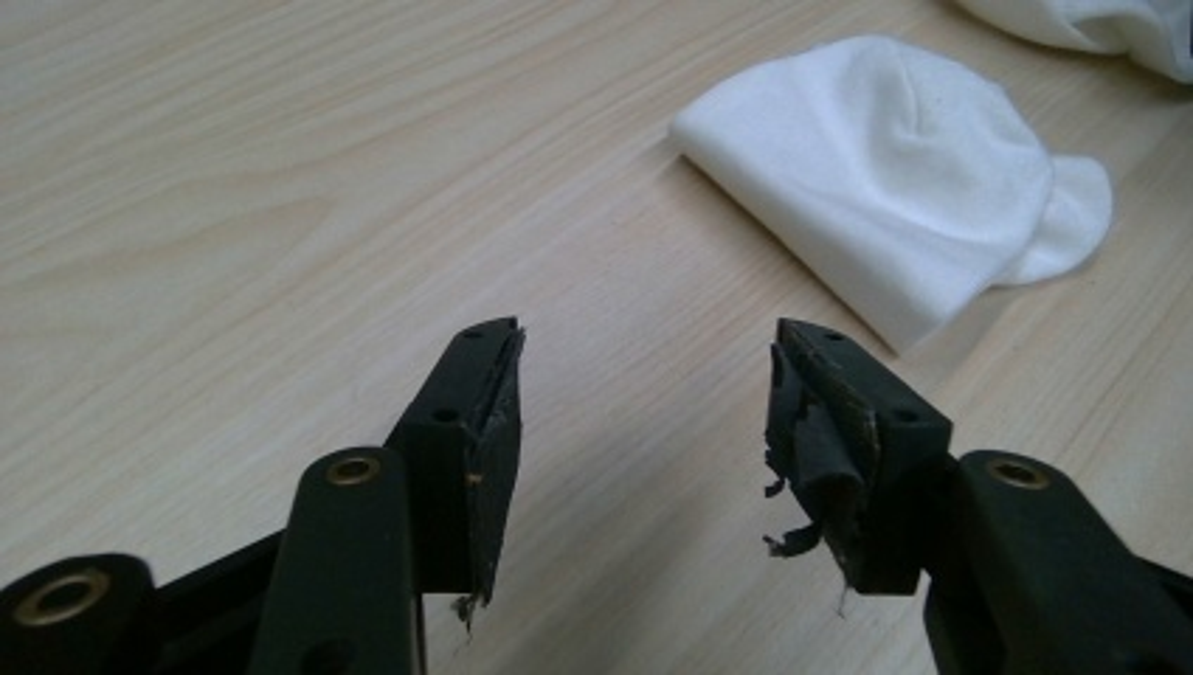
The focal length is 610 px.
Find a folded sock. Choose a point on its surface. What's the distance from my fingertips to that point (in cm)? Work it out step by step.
Where the fingertips would meet: pixel (648, 378), depth: about 11.4 cm
Folded sock: pixel (901, 184), depth: about 15.1 cm
Ahead = object depth - fingertip depth = 15.1 - 11.4 = 3.7 cm
Right of the fingertips: about 6.6 cm
Down from the fingertips: about -4.6 cm
Straight-line distance = sqrt(ahead^2 + right^2 + down^2) = sqrt(3.7^2 + 6.6^2 + (-4.6)^2) = 8.9 cm
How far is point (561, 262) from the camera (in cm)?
15.1
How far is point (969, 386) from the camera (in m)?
0.141
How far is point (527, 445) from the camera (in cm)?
12.7
